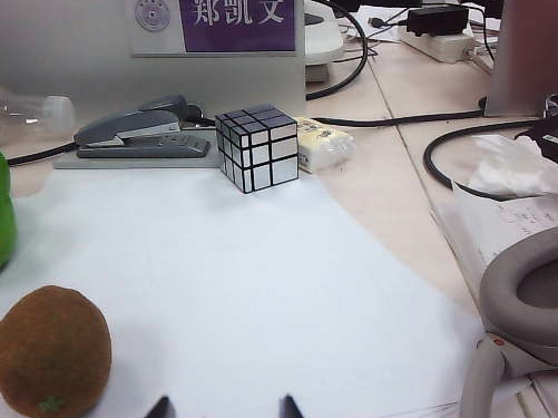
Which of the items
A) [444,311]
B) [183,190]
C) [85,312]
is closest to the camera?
[85,312]

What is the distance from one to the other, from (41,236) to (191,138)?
18.4 centimetres

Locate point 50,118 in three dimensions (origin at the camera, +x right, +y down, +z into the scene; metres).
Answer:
(-0.251, -0.099, 0.556)

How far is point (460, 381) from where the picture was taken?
277 millimetres

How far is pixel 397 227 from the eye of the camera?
40.4 cm

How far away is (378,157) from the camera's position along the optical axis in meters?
0.515

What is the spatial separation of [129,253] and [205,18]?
27.9cm

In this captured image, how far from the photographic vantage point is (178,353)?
0.985 ft

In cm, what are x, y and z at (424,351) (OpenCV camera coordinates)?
(8.4, 8.3, 29.6)

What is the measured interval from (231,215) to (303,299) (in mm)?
122

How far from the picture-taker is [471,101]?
638 millimetres

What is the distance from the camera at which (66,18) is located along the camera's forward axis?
0.546 meters

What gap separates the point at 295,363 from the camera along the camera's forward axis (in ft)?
0.954

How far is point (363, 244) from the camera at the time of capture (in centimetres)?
38.6

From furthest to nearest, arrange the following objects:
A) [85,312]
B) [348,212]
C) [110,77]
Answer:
[110,77] → [348,212] → [85,312]

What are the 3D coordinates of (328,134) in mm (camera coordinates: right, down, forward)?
(48, -73, 494)

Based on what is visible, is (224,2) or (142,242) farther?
(224,2)

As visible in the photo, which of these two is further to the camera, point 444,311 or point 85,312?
point 444,311

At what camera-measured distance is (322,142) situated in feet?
1.583

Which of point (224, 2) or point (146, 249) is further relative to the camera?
point (224, 2)

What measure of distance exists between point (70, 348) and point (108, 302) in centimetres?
9.8

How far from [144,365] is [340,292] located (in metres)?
0.133

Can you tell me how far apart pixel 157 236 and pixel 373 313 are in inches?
7.20
